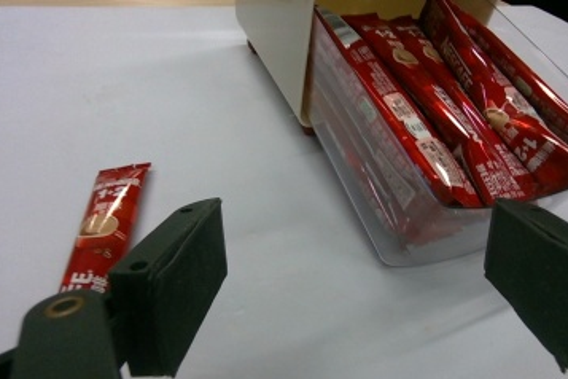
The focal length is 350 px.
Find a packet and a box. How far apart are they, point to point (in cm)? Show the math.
Packet: at (102, 238), depth ≈ 14.5 cm
Box: at (424, 233), depth ≈ 14.1 cm
Difference across the image ≈ 13.4 cm
Depth difference = 14.5 - 14.1 = 0.4 cm
Straight-line distance = √(difference across the image² + depth difference²) = √(13.4² + 0.4²) = 13.4 cm
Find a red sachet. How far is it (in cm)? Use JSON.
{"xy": [560, 169], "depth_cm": 15.8}
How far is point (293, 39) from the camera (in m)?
0.190
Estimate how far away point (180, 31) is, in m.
0.317
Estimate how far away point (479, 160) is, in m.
0.153
